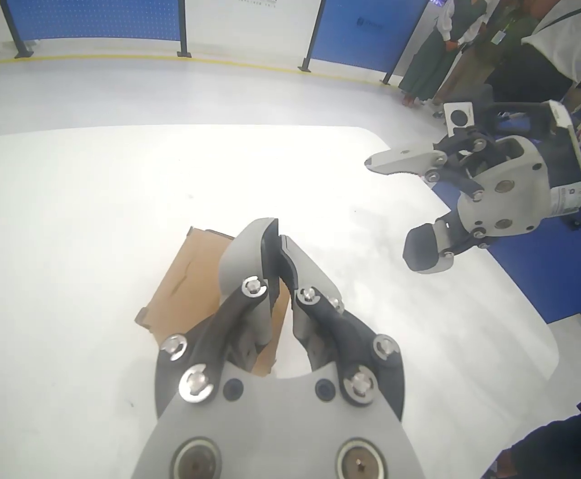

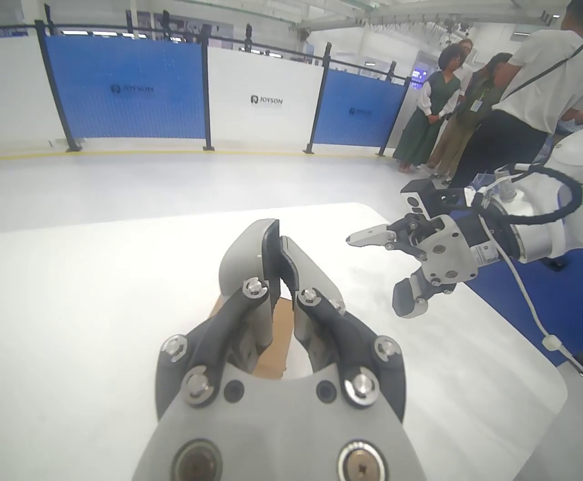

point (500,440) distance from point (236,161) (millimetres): 2852
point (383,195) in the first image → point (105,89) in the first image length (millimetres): 2327
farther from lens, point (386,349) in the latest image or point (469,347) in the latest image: point (469,347) in the latest image
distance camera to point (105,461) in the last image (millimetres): 180
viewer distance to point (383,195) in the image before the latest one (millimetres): 405
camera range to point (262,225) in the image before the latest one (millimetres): 126
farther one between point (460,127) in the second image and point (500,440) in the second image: point (460,127) in the second image
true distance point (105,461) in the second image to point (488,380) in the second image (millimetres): 485
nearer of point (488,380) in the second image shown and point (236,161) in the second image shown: point (488,380) in the second image shown
